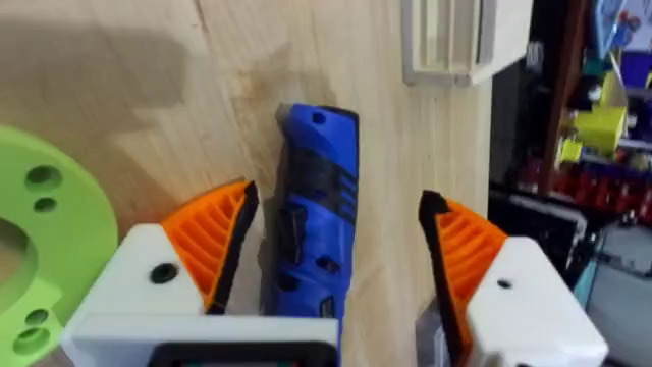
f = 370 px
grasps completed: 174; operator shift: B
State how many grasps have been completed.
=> 174 grasps
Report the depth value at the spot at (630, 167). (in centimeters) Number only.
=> 131.2
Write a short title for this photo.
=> Gripper Over a Wooden Tabletop
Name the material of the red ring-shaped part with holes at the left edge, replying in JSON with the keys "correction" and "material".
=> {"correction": "The ring-shaped part at the left edge is light green, not red.", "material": "It looks like plastic, but this can't be confirmed from the photo."}
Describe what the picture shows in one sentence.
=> A gripper with white and orange fingers is open around a blue and black handheld tool on a wooden surface, with a green ring-shaped part to the left and a cluttered background on the right.
